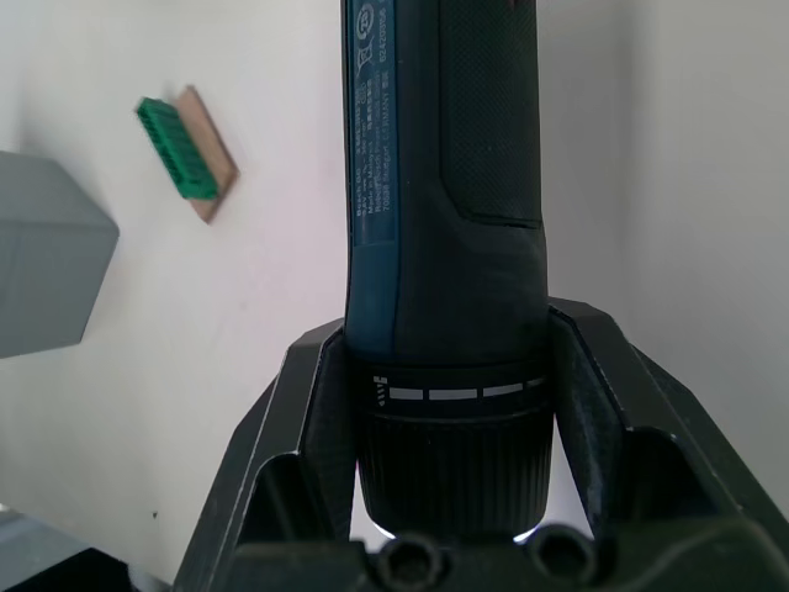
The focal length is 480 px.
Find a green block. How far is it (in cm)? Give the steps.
Location: (188, 169)
Edges: (148, 97), (204, 199)
Apparent size = sqrt((204 - 148)**2 + (199 - 97)**2) = 116 px
Actual size ~ 4.2 cm
Depth = focal length * actual size / apparent size = 480 * 4.2 / 116 = 17.4 cm
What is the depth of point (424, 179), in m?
0.075
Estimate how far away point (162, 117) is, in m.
0.177
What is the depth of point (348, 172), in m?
0.086
